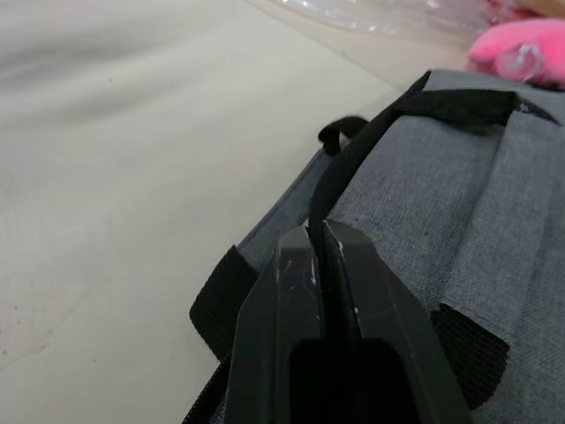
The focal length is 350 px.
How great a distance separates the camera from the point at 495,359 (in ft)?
0.262

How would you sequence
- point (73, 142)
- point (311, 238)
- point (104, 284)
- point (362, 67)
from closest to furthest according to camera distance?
point (311, 238)
point (104, 284)
point (73, 142)
point (362, 67)

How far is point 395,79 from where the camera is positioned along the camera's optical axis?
308mm

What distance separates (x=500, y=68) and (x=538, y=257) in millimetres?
227

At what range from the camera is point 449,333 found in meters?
0.085

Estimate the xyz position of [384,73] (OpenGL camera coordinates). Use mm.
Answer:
(91, 121, -312)

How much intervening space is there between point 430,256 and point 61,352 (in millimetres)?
149

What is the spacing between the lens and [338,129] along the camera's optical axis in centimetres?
20.7

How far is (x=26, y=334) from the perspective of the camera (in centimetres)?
14.8

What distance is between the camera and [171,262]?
6.83 inches

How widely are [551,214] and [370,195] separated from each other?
0.206 feet

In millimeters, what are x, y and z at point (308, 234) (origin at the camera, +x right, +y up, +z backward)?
(6, -7, -89)

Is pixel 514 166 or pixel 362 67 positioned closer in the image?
pixel 514 166

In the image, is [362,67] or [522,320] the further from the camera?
[362,67]

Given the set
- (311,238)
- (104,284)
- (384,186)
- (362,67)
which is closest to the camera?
(311,238)

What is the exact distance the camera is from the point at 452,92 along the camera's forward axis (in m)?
0.169

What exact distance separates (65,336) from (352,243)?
139 mm

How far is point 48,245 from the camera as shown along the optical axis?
17.8 centimetres

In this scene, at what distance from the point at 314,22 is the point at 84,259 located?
322 mm

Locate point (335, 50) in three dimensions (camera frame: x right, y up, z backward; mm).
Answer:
(51, 152, -336)

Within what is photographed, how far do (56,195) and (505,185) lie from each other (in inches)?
8.75

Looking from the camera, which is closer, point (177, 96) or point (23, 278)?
point (23, 278)

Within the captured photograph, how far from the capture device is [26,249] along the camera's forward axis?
0.175 metres
